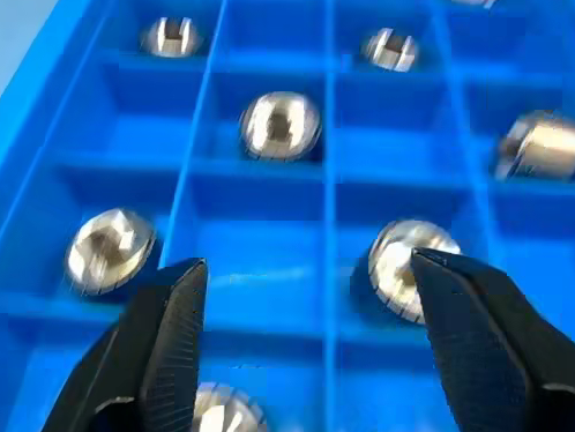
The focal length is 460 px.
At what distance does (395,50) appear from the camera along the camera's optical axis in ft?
0.688

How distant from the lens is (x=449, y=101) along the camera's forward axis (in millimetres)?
192

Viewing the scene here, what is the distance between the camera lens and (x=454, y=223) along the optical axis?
0.573ft

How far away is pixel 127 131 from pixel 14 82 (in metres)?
0.062

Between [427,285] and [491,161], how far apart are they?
4.97 inches

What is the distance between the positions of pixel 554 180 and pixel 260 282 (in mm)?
121

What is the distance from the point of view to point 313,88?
0.197 meters

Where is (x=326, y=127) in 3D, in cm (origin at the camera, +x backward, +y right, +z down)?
(-18.7, 1.6, -3.6)

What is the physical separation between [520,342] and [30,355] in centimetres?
14.6

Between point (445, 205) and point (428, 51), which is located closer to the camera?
point (445, 205)

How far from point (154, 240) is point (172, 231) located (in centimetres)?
1.2

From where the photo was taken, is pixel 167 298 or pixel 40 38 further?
pixel 40 38

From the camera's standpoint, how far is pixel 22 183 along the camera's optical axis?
138 mm

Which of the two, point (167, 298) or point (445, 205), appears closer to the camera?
point (167, 298)

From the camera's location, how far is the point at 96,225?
155 mm

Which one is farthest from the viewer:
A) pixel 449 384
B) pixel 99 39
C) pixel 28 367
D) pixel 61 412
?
pixel 99 39

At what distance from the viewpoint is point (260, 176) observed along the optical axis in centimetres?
16.5

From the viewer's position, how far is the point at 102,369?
66mm

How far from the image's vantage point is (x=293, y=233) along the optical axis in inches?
7.19

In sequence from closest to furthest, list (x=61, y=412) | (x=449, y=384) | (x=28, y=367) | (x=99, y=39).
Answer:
(x=61, y=412)
(x=449, y=384)
(x=28, y=367)
(x=99, y=39)

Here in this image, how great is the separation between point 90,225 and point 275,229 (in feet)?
0.227

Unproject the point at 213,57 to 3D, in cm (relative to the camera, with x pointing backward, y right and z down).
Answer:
(-19.3, -3.2, -6.8)

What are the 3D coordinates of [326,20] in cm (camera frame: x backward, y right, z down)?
(-21.6, 1.8, -9.3)
